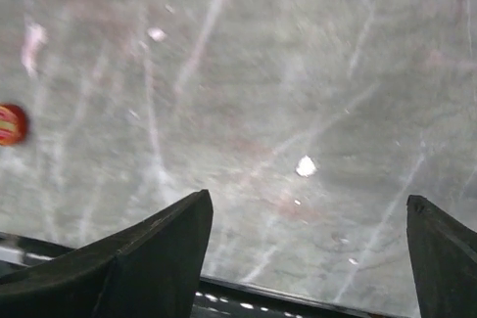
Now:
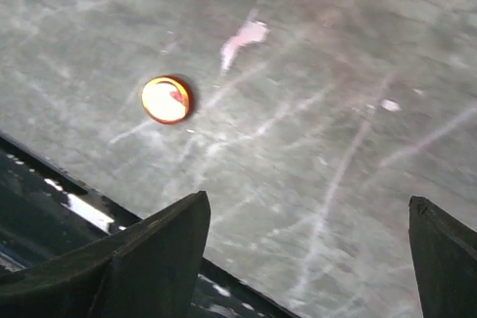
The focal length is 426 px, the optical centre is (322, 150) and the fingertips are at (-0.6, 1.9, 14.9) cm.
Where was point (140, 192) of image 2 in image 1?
[29, 216]
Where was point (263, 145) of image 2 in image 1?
[87, 125]
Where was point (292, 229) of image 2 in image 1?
[144, 189]
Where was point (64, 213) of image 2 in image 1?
out of view
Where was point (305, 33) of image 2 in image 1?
[68, 13]
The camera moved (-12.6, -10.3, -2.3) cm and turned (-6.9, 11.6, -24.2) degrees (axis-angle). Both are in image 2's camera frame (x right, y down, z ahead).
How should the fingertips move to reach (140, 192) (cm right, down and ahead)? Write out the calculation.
Same point in image 1: (29, 216)
Lens distortion: small
Without the rotation = (29, 216) rotated by (6.9, -11.6, 24.2) degrees = (-112, 2)
Parallax in x = -112 - 140 = -252 px
Pixels from centre = -112 - 322 = -434 px
Depth = (focal length * move right - pixels from centre * move ahead) / parallax = (426 * (-12.6) - (-434) * (-2.3)) / (-252) = (-5367.6 - 998.2) / (-252) = -6365.8 / (-252) = 25.3 cm
Right of the camera = (x - centre x) * depth / focal length = (140 - 322) * 25.3 / 426 = -10.8 cm
Down from the camera = (y - centre y) * depth / focal length = (192 - 150) * 25.3 / 426 = 2.5 cm
From the fingertips = (right, down, depth) - fingertips = (-10.8, 2.5, 25.3) - (-0.6, 1.9, 14.9) = (-10.2, 0.6, 10.4) cm
Would closing now pinch that exact spot? no
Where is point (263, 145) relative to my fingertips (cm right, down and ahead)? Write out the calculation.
Same point in image 1: (87, 125)
Lens distortion: small
Without the rotation = (87, 125) rotated by (6.9, -11.6, 24.2) degrees = (1, -65)
Parallax in x = 1 - 263 = -262 px
Pixels from centre = 1 - 322 = -321 px
Depth = (focal length * move right - pixels from centre * move ahead) / parallax = (426 * (-12.6) - (-321) * (-2.3)) / (-262) = (-5367.6 - 738.3) / (-262) = -6105.9 / (-262) = 23.3 cm
Right of the camera = (x - centre x) * depth / focal length = (263 - 322) * 23.3 / 426 = -3.2 cm
Down from the camera = (y - centre y) * depth / focal length = (145 - 150) * 23.3 / 426 = -0.3 cm
From the fingertips = (right, down, depth) - fingertips = (-3.2, -0.3, 23.3) - (-0.6, 1.9, 14.9) = (-2.6, -2.2, 8.4) cm
Would closing now pinch that exact spot? no
